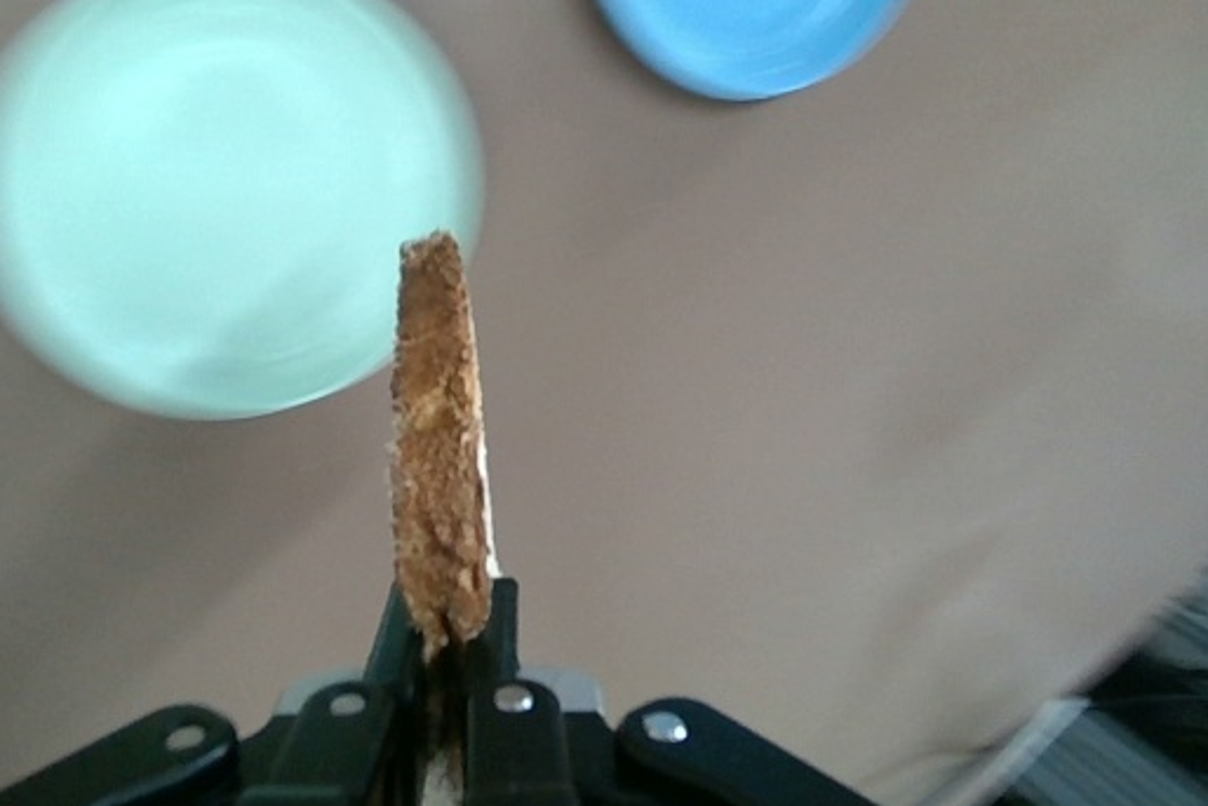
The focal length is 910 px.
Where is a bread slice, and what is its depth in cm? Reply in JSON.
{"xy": [440, 482], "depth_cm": 14.4}
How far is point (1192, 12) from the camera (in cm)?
60.7
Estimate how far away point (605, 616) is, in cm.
55.7
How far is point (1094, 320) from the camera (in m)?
0.65
